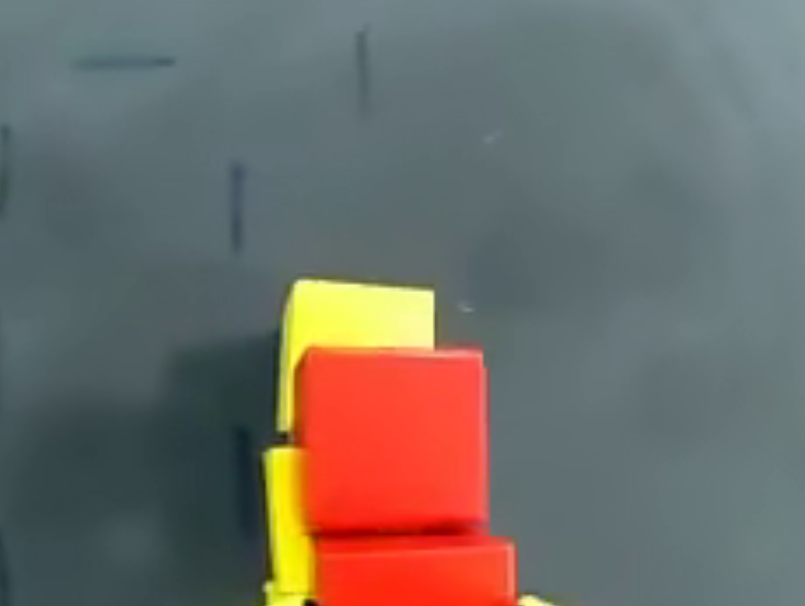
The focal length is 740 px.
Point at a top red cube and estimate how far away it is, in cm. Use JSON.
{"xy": [390, 432], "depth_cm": 11.5}
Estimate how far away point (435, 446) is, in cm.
11.6
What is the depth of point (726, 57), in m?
0.312
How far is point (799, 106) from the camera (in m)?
0.319
